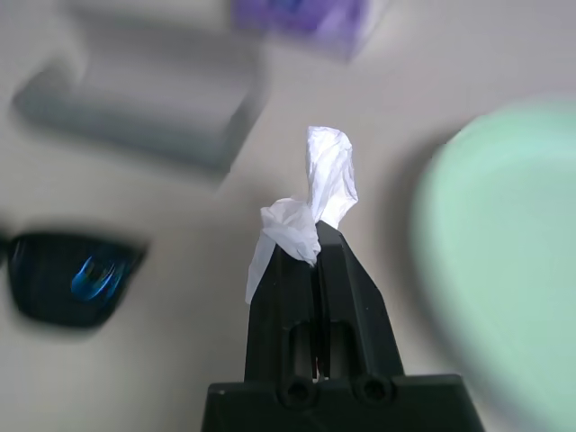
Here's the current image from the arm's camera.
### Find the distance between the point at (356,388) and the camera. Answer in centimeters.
The depth is 6.1cm.

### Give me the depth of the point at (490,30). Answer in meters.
I'd say 0.320m.

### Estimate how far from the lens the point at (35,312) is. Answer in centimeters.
It's about 17.7cm away.

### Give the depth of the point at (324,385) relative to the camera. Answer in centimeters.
Roughly 6.3cm.

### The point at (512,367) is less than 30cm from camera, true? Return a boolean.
True

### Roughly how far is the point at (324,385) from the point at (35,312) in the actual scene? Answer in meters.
Somewhere around 0.176m.

